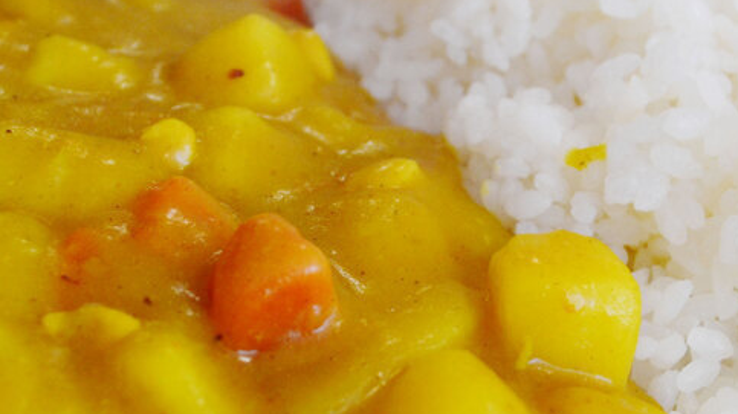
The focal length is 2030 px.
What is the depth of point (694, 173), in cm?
30.3
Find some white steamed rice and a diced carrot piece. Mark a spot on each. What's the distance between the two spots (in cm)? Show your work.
White steamed rice: pixel (712, 152), depth ~ 30.2 cm
Diced carrot piece: pixel (269, 284), depth ~ 25.1 cm
Difference across the image ~ 6.4 cm
Depth difference = 30.2 - 25.1 = 5.1 cm
Straight-line distance = sqrt(difference across the image**2 + depth difference**2) = sqrt(6.4**2 + 5.1**2) = 8.2 cm
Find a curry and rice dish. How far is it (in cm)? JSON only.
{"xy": [416, 210], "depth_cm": 27.9}
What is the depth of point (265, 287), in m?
0.251
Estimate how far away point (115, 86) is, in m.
0.295
